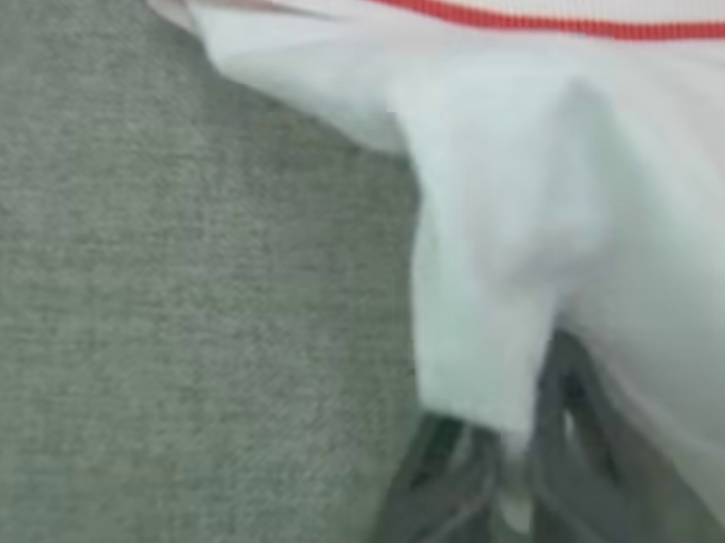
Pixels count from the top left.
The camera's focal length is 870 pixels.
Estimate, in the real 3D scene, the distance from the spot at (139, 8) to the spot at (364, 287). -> 2.0 inches
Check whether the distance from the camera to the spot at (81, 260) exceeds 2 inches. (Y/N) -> Y
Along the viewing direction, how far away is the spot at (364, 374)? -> 4.3 inches
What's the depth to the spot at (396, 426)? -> 4.2 inches
